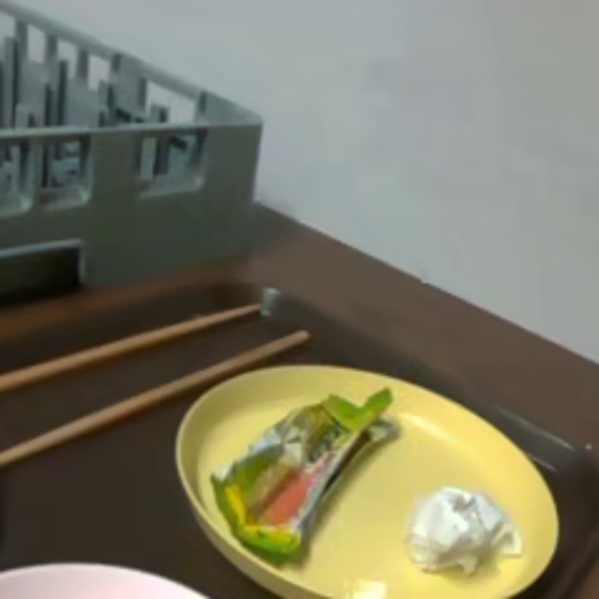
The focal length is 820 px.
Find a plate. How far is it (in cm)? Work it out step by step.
Location: (357, 580)
Edges: (180, 437), (551, 560)
Size in the image = sqrt((551 - 180)^2 + (560 - 437)^2) = 391 px
Real size ≈ 18.2 cm
Depth = focal length * real size / size in the image = 820 * 18.2 / 391 = 38.2 cm
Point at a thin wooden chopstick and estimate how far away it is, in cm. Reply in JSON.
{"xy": [139, 402], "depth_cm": 41.0}
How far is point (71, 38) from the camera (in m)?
0.667
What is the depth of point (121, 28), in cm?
74.5
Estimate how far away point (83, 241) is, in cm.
49.1
